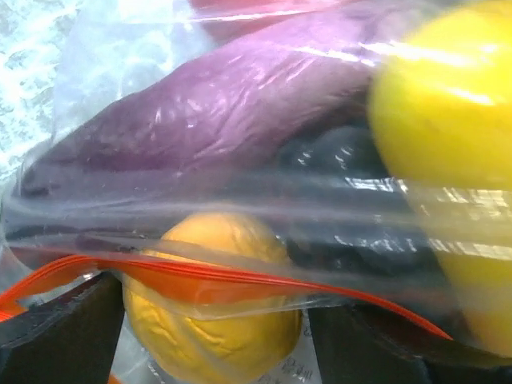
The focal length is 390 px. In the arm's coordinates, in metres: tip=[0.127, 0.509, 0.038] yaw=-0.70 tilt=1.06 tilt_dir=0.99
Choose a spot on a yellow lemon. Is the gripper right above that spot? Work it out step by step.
Yellow lemon: pixel (217, 353)
Spot straight below the gripper: (214, 277)
Error right in the image ≈ 0.007 m
Error up in the image ≈ -0.024 m
Image right, in the arm's axes = (cos(yaw), sin(yaw)) = (cos(-0.70), sin(-0.70)) = (0.765, -0.644)
Image up, in the arm's axes = (-sin(yaw), cos(yaw)) = (0.644, 0.765)
Move = error right * image right + error up * image up = 0.007 * (0.765, -0.644) + (-0.024) * (0.644, 0.765) = (-0.010, -0.023) m
Goal = tip + move = (0.127, 0.509) + (-0.010, -0.023) = (0.117, 0.486) m
Length of the move = sqrt((-0.010)^2 + (-0.023)^2) = 0.025 m
Lined up (within 0.02 m)? 0.025 >= 0.02, so no
